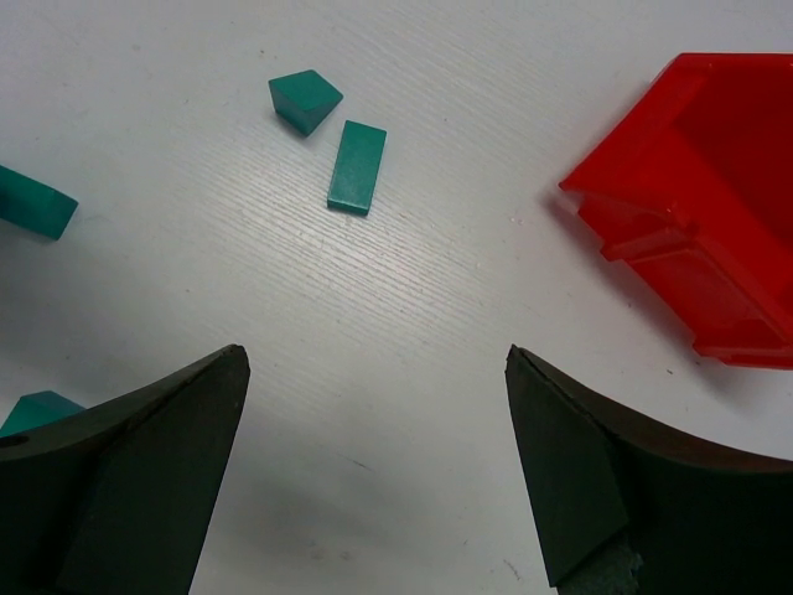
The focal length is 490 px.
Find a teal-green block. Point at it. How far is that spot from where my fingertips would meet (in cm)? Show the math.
Where the fingertips would meet: at (376, 359), depth ≈ 14.9 cm
Teal-green block: at (304, 98), depth ≈ 26.3 cm
Forward = object depth − fingertip depth = 26.3 − 14.9 = 11.4 cm
Right of the fingertips ≈ -4.4 cm
Down from the fingertips ≈ -12.9 cm
Total distance = √(forward² + right² + down²) = √(11.4² + (-4.4)² + (-12.9)²) = 17.8 cm
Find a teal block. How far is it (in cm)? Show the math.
Position in the image: (351, 192)
Edges: (346, 210), (366, 125)
Size in pixels = √((366 − 346)² + (210 − 125)²) = 87 px
True size ≈ 5.2 cm
Distance = focal length × true size ÷ size in pixels = 490 × 5.2 ÷ 87 = 29.3 cm
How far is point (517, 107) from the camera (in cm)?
31.1
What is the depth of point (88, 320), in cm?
26.6
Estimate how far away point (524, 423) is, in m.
0.131
